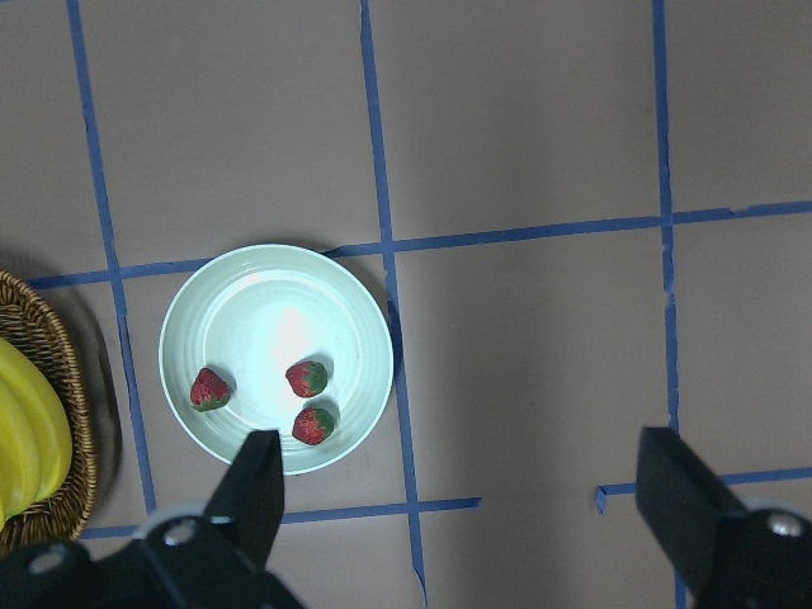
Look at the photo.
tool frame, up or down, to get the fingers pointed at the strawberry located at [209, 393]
You'd move down.
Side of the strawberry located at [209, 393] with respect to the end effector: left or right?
I'd say left.
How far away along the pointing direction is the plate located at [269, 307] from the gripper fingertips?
34.8 cm from the fingertips.
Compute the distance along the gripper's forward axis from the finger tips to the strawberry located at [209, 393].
31.7 cm from the fingertips.
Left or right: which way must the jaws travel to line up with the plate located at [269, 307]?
left
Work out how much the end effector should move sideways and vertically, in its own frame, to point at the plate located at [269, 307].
Move 14.6 cm to the left and 3.9 cm down.
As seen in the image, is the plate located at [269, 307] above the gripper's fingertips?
Yes.
